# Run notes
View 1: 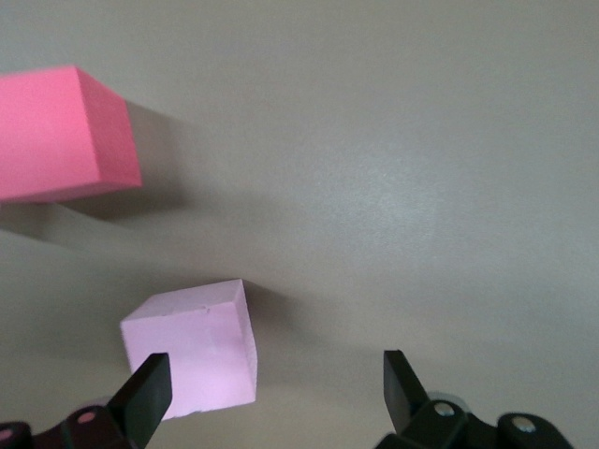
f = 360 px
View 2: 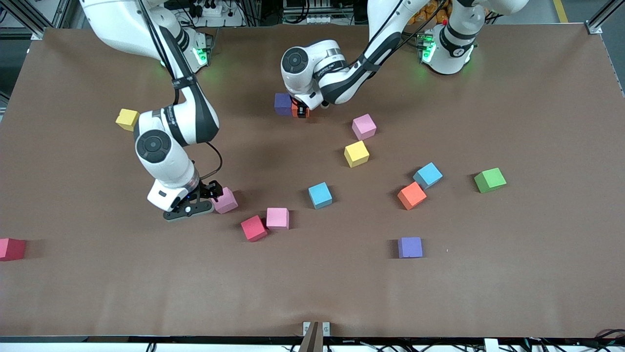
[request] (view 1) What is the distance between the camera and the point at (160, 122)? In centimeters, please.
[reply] around 24.4 cm
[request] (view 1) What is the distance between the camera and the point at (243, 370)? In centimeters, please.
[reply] around 19.9 cm
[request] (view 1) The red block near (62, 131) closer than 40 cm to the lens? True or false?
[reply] true
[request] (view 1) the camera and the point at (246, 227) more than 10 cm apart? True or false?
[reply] true
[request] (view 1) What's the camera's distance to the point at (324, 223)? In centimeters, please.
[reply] around 25.8 cm
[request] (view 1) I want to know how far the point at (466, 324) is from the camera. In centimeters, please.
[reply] around 27.3 cm
